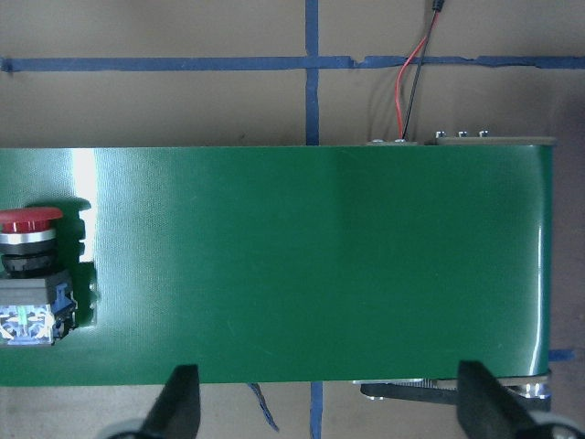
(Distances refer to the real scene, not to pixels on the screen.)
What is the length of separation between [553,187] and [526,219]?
95mm

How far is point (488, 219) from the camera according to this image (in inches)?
10.79

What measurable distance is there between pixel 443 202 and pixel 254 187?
0.121 meters

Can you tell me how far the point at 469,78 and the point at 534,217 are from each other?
5.04 inches

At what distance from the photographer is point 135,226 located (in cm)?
26.8

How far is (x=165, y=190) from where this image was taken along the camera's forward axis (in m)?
0.267

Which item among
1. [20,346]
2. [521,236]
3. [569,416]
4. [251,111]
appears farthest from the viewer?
[569,416]

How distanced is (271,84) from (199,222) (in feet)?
0.433

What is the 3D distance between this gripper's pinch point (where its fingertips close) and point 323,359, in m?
0.118

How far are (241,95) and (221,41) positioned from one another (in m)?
0.044

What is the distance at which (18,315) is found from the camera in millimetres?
247

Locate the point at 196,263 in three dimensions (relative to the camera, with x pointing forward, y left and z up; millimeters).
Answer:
(270, 62, -28)

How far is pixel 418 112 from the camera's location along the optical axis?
0.337 m

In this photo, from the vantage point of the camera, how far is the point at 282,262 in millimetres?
271

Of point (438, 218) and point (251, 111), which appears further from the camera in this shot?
point (251, 111)

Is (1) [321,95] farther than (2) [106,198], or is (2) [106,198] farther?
(1) [321,95]

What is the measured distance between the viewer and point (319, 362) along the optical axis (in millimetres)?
273

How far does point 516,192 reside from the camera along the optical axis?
0.274m

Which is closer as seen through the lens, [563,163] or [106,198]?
[106,198]

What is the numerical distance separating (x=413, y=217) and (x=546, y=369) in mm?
133

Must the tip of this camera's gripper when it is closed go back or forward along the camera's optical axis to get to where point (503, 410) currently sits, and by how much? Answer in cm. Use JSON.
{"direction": "back", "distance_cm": 4.7}

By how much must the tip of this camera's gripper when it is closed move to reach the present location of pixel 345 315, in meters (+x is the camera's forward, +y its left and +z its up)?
(0.113, -0.021, -0.004)

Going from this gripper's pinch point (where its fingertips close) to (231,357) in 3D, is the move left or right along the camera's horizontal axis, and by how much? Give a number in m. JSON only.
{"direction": "left", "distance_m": 0.052}

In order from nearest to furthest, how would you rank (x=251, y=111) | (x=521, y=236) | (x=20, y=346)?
1. (x=20, y=346)
2. (x=521, y=236)
3. (x=251, y=111)

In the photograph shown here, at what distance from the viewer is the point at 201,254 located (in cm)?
27.0

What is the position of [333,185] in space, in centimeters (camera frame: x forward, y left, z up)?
(26.9, -2.5, 2.2)

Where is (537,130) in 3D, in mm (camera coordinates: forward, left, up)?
(341, -196, 72)
